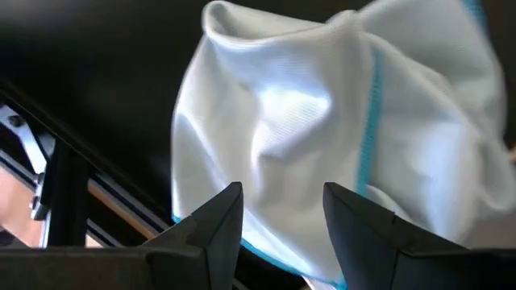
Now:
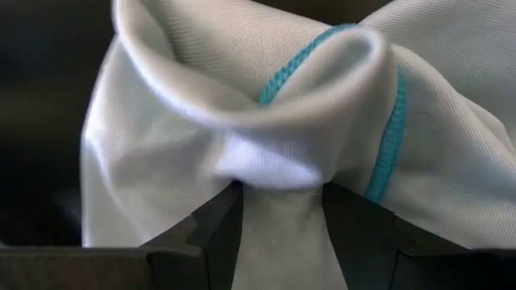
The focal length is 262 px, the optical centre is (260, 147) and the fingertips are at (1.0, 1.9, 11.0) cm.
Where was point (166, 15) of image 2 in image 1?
[228, 24]
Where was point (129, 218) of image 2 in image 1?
[212, 167]
